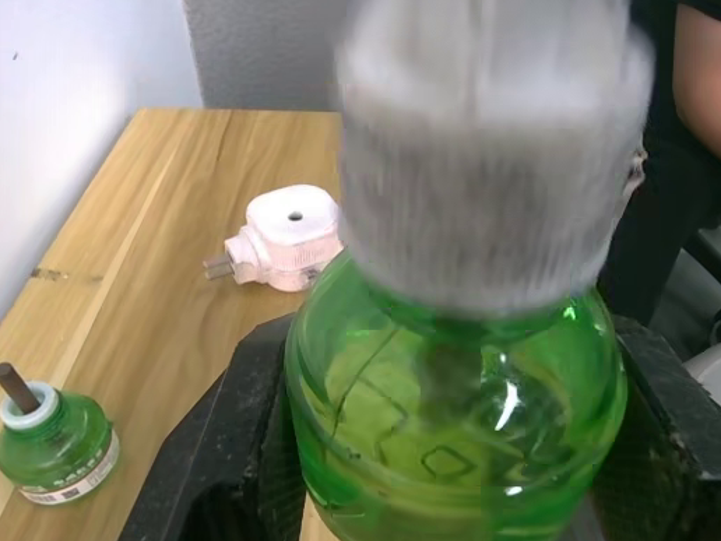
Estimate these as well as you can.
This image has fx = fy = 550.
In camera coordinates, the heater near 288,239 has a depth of 31.8 centimetres.
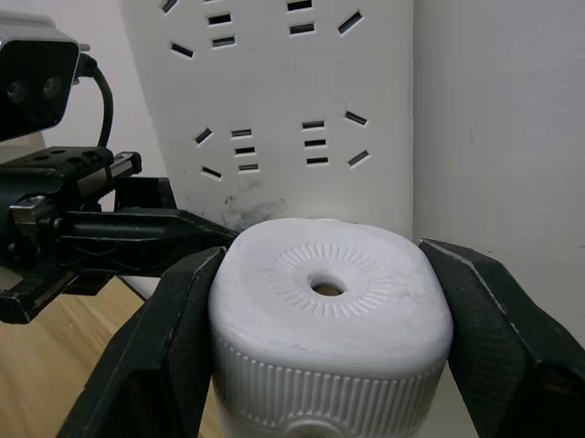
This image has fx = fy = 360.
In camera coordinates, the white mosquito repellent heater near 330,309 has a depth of 7.7 centimetres.
